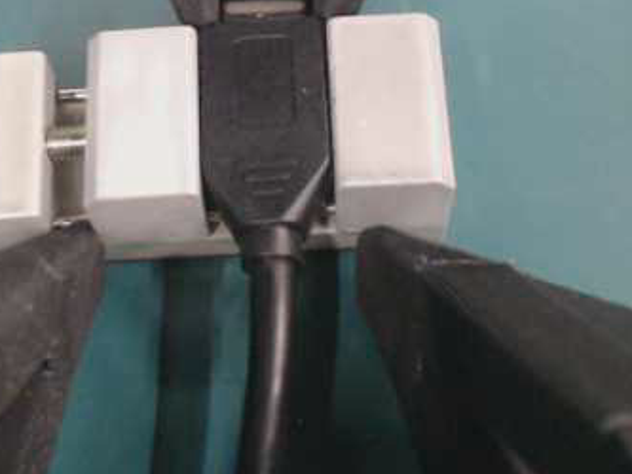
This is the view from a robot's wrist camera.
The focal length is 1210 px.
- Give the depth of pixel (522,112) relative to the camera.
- Depth: 17.8 cm.
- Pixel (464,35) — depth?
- Pixel (464,35) sits about 18.3 cm away.
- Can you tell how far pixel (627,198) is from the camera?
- The depth is 17.3 cm.
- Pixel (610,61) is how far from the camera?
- I'd say 18.1 cm.
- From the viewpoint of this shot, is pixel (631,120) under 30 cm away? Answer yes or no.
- Yes.
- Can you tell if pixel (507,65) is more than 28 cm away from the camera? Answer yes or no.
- No.
